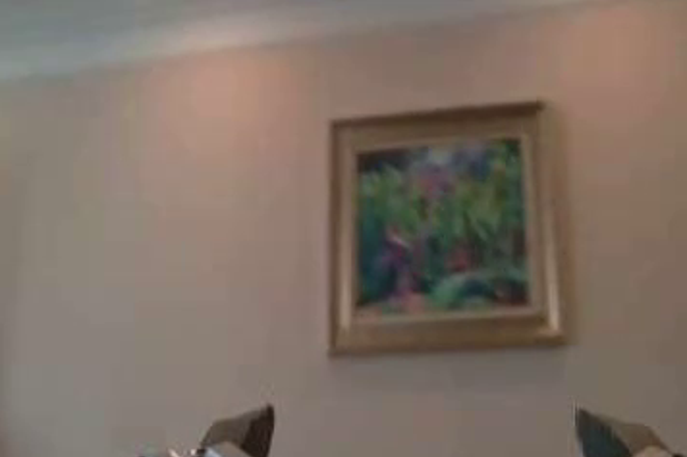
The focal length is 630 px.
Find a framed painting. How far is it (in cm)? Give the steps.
Position in the image: (444, 228)
Opposite edges: (333, 237), (556, 222)
Span in the image = sqrt((556 - 333)^2 + (237 - 222)^2) = 224 px
Real span: about 78.3 cm
Distance = focal length * real span / span in the image = 630 * 78.3 / 224 = 220.2 cm
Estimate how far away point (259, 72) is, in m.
2.50
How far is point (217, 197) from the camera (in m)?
2.40
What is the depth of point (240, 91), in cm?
249.4
